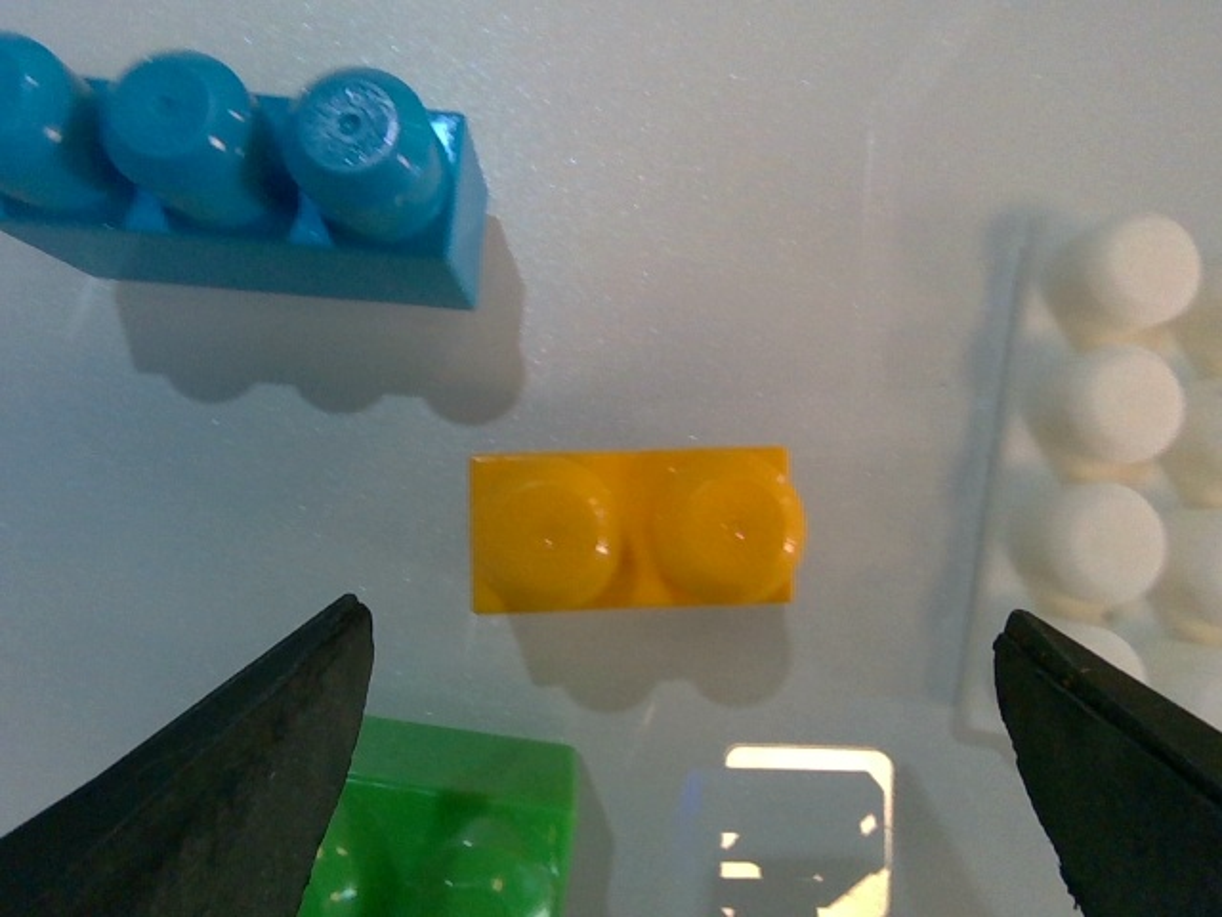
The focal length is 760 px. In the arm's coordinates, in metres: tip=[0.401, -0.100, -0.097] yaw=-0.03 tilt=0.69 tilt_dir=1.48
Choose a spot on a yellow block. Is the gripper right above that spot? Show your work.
Yellow block: pixel (634, 530)
Where the gripper would land: (641, 618)
Gap right in the image ≈ -0.003 m
Gap up in the image ≈ 0.017 m
Image right, in the arm's axes = (cos(yaw), sin(yaw)) = (cos(-0.03), sin(-0.03)) = (1.000, -0.030)
Image up, in the arm's axes = (-sin(yaw), cos(yaw)) = (0.030, 1.000)
Move = gap right · image right + gap up · image up = -0.003 · (1.000, -0.030) + 0.017 · (0.030, 1.000) = (-0.002, 0.017) m
Target = tip + move = (0.401, -0.100) + (-0.002, 0.017) = (0.399, -0.083) m
Length of the move = √((-0.002)² + 0.017²) = 0.017 m
Lined up (within 0.02 m)? 0.017 < 0.02, so yes
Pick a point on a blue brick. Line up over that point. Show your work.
Blue brick: pixel (239, 170)
Where the gripper would land: (641, 618)
Gap right in the image ≈ -0.076 m
Gap up in the image ≈ 0.079 m
Image right, in the arm's axes = (cos(yaw), sin(yaw)) = (cos(-0.03), sin(-0.03)) = (1.000, -0.030)
Image up, in the arm's axes = (-sin(yaw), cos(yaw)) = (0.030, 1.000)
Move = gap right · image right + gap up · image up = -0.076 · (1.000, -0.030) + 0.079 · (0.030, 1.000) = (-0.074, 0.081) m
Target = tip + move = (0.401, -0.100) + (-0.074, 0.081) = (0.327, -0.019) m
Length of the move = √((-0.074)² + 0.081²) = 0.110 m
Already lined up (within 0.02 m)? 0.110 ≥ 0.02, so no
